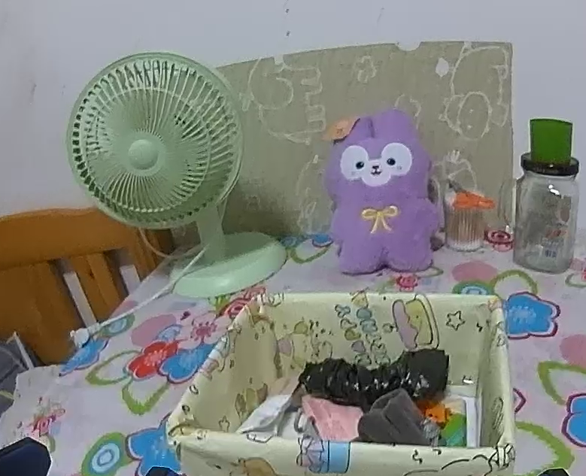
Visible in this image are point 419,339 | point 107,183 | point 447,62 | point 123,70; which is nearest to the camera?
point 419,339

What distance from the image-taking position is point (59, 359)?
99.6 centimetres

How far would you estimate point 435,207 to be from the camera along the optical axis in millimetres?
576

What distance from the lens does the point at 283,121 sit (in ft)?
2.237

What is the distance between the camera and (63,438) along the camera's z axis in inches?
15.53

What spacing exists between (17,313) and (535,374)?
42.42 inches

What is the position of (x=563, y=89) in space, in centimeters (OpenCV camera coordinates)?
(35.8, -22.9, 54.6)

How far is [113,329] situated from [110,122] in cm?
26.6

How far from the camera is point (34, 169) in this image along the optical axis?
825 mm

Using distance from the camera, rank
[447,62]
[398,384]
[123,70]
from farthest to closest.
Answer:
[447,62], [123,70], [398,384]

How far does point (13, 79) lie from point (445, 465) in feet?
3.112

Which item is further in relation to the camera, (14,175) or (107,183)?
(14,175)

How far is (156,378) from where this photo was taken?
1.507 ft

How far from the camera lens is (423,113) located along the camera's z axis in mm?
622

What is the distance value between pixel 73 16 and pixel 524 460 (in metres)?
0.885

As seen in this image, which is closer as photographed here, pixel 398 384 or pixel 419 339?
pixel 398 384

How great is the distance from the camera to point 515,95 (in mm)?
572

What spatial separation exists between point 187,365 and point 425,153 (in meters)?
0.392

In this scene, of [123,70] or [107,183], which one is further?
[107,183]

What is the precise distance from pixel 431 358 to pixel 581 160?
18.09 inches

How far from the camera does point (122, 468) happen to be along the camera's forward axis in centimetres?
34.8

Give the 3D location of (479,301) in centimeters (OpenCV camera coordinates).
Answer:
(13.5, 4.3, 31.4)

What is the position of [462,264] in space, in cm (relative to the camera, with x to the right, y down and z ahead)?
(21.5, 2.9, 56.6)
